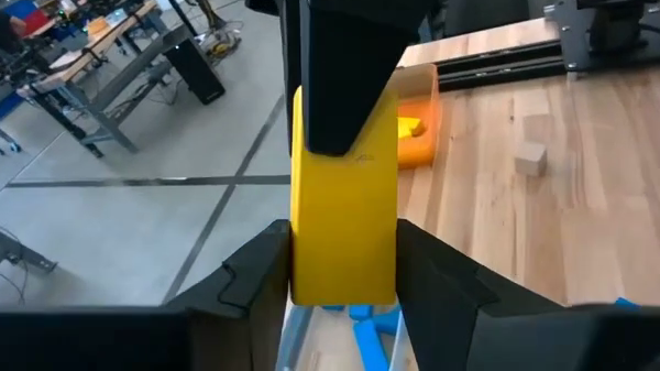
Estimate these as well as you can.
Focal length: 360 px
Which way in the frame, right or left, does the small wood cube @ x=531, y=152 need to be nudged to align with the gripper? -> left
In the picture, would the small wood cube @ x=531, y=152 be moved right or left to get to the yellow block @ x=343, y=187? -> left
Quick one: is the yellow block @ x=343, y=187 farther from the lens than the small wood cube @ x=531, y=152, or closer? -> closer
